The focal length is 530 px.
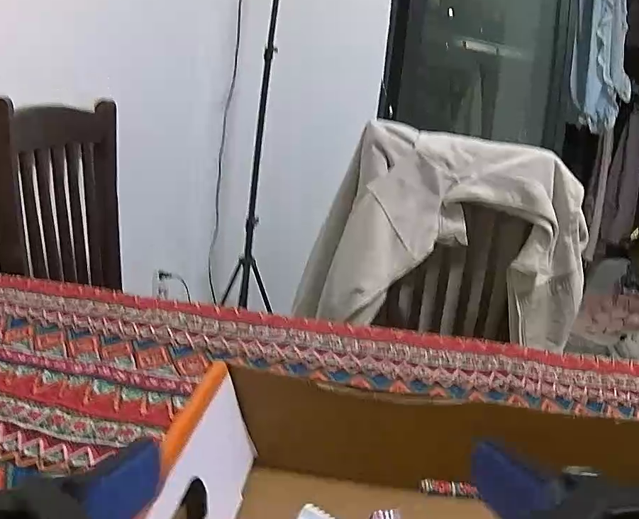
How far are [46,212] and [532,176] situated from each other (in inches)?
36.77

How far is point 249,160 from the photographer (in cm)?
170.0

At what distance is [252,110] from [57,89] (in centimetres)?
87.9

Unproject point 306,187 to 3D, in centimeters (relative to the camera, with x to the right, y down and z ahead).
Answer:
(-4.3, -24.2, 177.0)

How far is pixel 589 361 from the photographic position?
0.544m

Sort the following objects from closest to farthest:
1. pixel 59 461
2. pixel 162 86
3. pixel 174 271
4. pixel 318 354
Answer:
pixel 59 461, pixel 318 354, pixel 162 86, pixel 174 271

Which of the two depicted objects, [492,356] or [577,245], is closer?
[492,356]

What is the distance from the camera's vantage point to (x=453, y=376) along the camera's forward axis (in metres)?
0.479

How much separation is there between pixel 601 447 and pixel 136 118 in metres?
1.149

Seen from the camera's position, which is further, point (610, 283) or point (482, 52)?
point (610, 283)

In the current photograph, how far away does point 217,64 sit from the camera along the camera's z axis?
1542mm

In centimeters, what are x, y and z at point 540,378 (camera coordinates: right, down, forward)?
(22.2, 11.6, 48.8)

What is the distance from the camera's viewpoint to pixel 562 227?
1.036m

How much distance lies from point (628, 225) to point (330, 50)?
2457 mm

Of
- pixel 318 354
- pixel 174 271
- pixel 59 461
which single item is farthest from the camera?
pixel 174 271

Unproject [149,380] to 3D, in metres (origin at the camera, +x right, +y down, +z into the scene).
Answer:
(-0.137, 0.095, 0.404)

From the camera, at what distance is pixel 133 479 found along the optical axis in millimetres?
114

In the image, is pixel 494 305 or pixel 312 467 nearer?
pixel 312 467

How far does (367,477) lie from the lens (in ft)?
1.025

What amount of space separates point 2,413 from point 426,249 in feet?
2.874

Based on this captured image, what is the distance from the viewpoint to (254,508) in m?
0.278

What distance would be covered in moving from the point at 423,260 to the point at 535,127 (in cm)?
109.6

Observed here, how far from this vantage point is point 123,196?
115.2 cm
